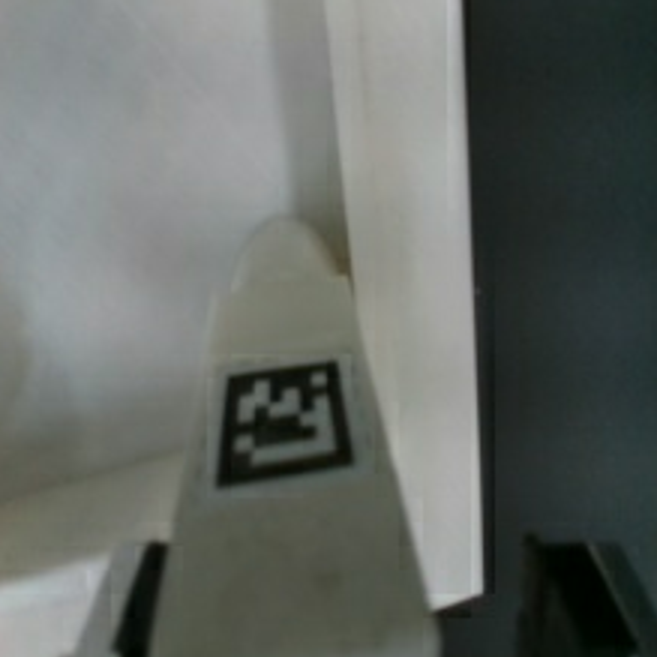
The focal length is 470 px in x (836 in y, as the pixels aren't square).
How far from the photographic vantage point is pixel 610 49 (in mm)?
126

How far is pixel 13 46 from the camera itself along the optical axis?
122 millimetres

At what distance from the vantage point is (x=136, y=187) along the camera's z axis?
130 millimetres

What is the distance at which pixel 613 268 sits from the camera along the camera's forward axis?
139mm

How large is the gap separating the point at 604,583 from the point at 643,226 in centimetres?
8.7

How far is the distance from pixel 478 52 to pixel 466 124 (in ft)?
0.102

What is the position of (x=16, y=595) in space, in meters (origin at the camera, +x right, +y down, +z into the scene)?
(-0.084, 0.041, 0.129)

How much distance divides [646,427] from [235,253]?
0.434 feet

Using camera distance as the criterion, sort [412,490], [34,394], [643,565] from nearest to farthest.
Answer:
[412,490]
[34,394]
[643,565]

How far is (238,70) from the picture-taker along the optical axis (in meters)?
0.123

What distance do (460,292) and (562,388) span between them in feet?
0.197

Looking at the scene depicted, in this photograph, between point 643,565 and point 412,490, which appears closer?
point 412,490

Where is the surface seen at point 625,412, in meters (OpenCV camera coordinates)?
(0.094, 0.015, 0.150)

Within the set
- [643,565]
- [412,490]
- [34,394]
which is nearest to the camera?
[412,490]

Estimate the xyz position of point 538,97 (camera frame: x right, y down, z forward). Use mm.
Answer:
(57, -35, 128)

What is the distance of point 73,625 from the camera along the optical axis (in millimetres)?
129

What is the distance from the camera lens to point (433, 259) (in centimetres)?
10.7

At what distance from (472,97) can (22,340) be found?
133 millimetres

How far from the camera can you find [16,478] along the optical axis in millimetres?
148

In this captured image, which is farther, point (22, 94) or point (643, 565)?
point (643, 565)

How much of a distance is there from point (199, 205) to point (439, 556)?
3.30 inches

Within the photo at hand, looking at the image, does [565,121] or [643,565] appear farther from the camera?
[643,565]

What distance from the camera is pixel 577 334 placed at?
144mm
